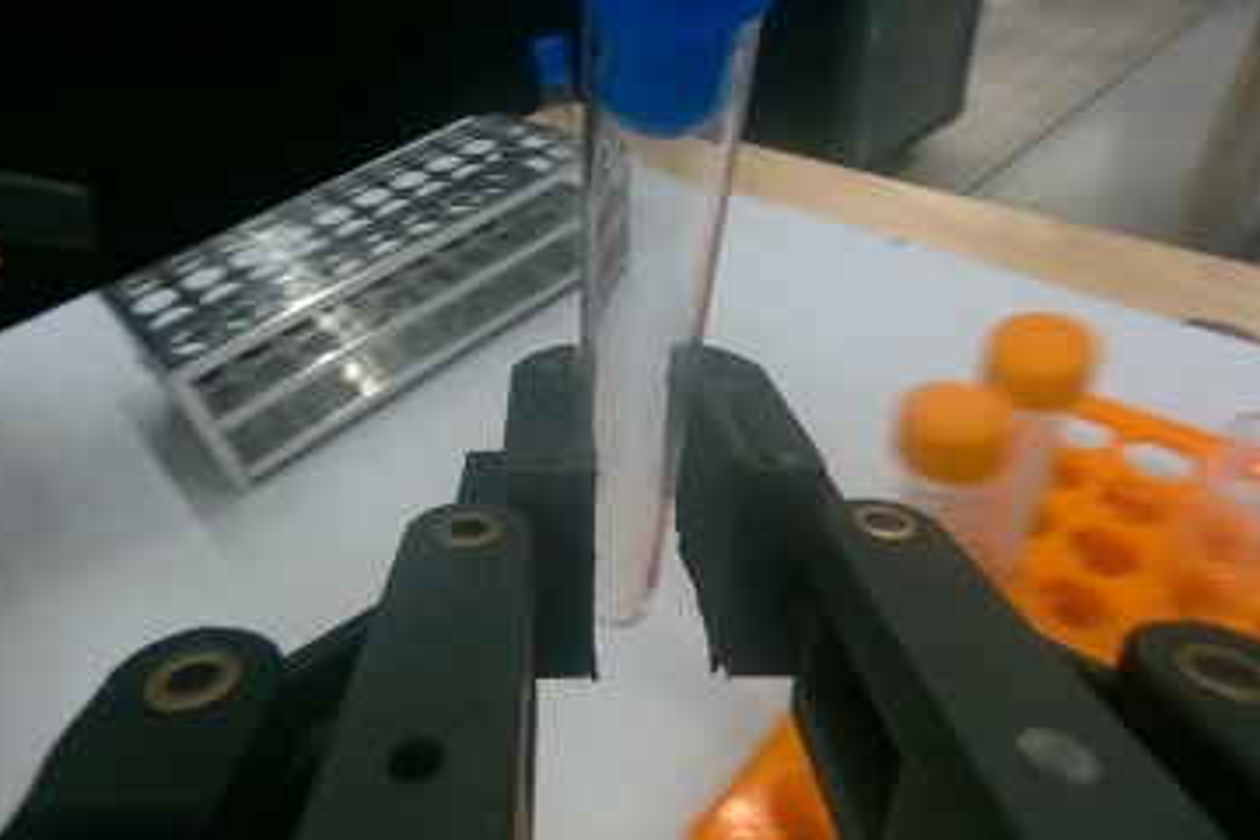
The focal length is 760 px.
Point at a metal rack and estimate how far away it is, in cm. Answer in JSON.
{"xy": [285, 323], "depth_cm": 32.5}
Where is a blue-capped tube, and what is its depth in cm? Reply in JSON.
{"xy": [666, 47], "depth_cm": 5.5}
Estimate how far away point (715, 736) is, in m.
0.238
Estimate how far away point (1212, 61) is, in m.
2.110
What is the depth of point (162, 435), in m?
0.388
